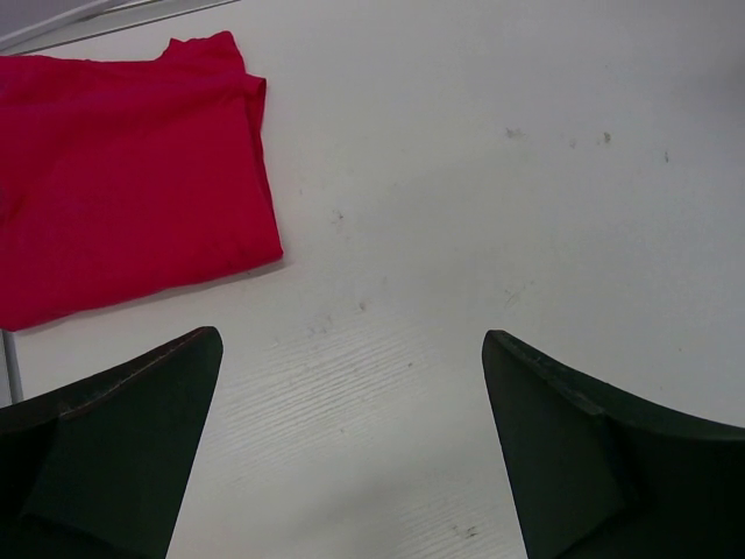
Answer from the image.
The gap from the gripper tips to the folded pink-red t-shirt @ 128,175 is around 32.8 cm.
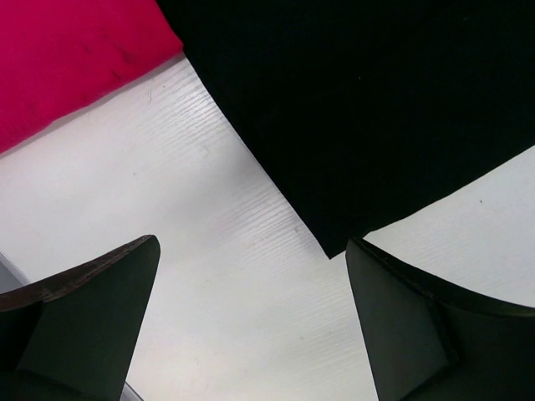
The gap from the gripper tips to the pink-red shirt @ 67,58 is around 15.5 cm.
